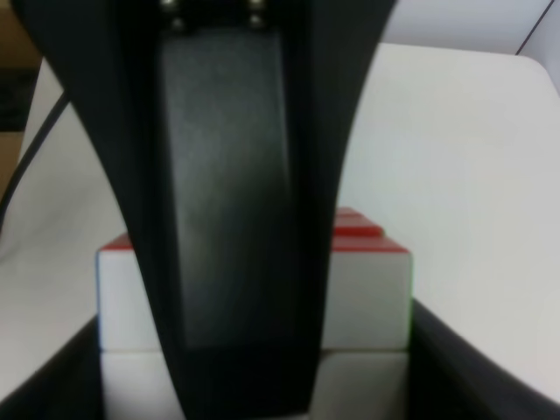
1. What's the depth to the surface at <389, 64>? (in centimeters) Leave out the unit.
63.0
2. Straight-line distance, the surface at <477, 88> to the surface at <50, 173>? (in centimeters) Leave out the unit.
47.1
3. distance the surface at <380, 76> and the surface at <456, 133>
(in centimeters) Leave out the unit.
10.9
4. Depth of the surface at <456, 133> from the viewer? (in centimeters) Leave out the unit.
58.3
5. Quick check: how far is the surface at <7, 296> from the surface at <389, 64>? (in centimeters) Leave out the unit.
46.5
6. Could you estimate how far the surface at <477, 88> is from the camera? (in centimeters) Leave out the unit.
63.2
